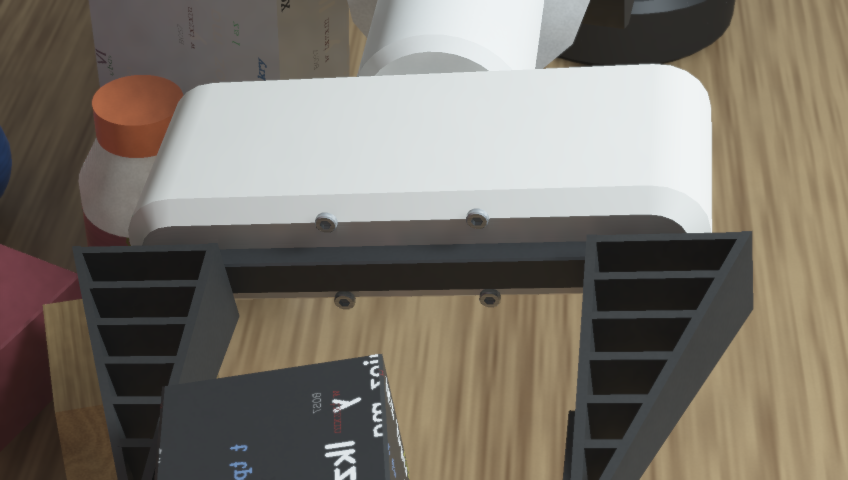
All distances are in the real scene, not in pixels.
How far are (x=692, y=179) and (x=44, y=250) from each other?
346 millimetres

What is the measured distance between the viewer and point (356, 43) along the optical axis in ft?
2.456

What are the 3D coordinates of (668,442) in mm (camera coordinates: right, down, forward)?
(84, 70, 553)

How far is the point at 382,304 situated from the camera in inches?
23.86

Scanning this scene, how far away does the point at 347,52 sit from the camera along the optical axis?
0.572 m

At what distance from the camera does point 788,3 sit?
0.784 metres

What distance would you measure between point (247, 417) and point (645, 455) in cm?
7.7

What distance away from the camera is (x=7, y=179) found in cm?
62.9

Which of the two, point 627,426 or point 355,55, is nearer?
point 627,426

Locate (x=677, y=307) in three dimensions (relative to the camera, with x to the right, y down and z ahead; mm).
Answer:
(53, 14, 335)

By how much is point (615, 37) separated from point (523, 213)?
38.8 cm

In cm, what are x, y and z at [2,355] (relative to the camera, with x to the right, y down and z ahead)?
(-13.8, 3.8, 52.6)

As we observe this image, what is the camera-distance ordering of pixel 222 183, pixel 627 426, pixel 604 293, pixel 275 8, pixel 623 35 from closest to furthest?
pixel 627 426, pixel 604 293, pixel 222 183, pixel 275 8, pixel 623 35

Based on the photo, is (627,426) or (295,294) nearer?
(627,426)

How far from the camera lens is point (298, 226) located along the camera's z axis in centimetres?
35.9

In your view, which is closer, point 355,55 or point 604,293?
point 604,293

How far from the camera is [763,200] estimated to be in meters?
0.661

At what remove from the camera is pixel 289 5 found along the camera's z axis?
0.534 m

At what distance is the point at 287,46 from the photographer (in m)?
0.542

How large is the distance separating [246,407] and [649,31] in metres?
0.452

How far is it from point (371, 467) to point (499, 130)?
0.103 metres

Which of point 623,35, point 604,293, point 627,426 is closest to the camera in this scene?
point 627,426

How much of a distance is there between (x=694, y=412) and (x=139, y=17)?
0.798ft
